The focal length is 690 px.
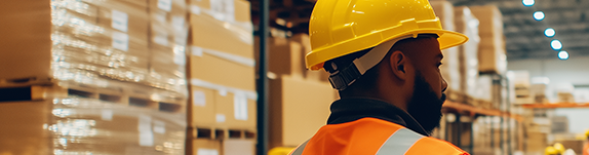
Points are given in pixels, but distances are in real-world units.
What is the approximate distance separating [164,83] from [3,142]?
3.07ft

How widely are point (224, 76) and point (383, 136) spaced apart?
3.73 m

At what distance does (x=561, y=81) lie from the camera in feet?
96.5

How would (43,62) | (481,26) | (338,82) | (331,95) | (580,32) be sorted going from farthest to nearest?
(580,32), (481,26), (331,95), (43,62), (338,82)

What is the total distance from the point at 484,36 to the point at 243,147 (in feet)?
28.9

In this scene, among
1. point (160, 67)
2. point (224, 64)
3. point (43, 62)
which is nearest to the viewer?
point (43, 62)

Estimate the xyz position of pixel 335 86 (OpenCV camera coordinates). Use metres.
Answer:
(0.09, 0.02, 1.52)

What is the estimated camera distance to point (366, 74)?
4.68 feet

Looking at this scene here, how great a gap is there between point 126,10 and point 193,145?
1085 mm

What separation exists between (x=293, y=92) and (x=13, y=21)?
261cm

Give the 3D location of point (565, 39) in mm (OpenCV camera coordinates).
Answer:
(10614, -1520, 25814)

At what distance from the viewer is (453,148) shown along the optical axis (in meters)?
1.20

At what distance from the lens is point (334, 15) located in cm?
148

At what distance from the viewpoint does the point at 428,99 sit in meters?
1.41

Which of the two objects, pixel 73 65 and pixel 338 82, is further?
pixel 73 65

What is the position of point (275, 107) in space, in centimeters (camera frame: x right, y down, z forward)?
(-14, 24, 570)

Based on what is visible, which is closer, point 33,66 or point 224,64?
point 33,66

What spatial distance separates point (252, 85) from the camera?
17.3 ft

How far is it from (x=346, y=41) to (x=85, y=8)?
8.20ft

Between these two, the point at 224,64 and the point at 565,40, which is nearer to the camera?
the point at 224,64

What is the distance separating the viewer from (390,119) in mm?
1347

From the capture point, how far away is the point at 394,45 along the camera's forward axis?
1.42 meters

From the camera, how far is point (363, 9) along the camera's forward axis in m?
1.44
